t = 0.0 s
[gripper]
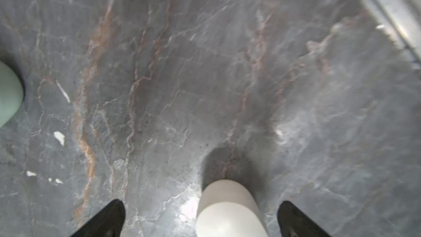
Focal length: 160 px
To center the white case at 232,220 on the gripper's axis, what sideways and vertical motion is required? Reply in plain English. For the TCP to aim directly at the white case at 232,220, the required in-plane correction is 0.7 inches to the right and 0.2 inches down.
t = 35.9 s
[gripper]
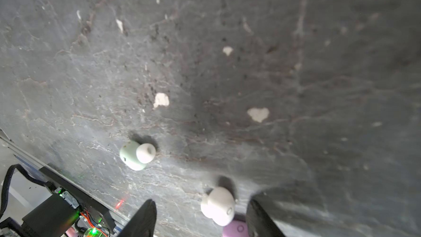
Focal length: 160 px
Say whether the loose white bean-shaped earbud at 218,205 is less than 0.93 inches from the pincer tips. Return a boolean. True
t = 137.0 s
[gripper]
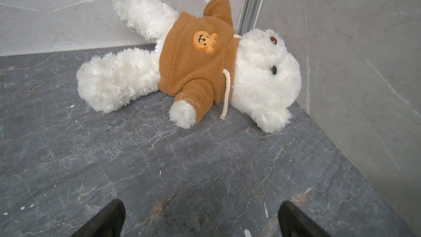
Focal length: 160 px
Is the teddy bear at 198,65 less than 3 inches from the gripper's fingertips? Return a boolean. False
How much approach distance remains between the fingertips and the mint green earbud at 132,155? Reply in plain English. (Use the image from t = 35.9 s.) Projected onto the approach axis, the distance from the fingertips to the mint green earbud at 132,155 comes to 0.9 inches.
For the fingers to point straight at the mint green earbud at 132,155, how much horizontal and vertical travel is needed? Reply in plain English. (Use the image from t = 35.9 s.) The gripper is lined up with the mint green earbud at 132,155 once it moves 1.8 inches to the left and 0.7 inches up.
